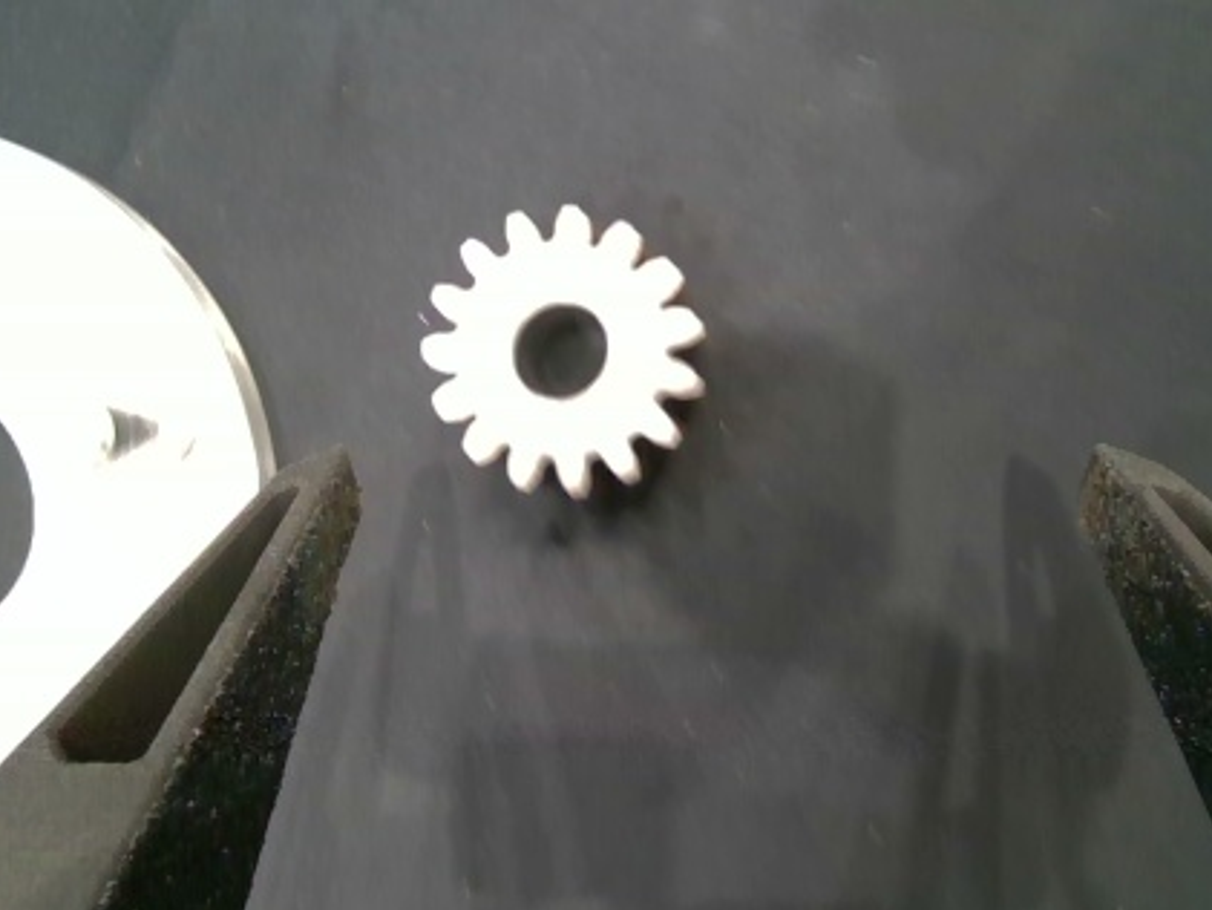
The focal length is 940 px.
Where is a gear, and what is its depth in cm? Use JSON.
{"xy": [571, 275], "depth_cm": 13.8}
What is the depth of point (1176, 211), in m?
0.153
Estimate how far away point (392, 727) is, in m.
0.177
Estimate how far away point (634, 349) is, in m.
0.138
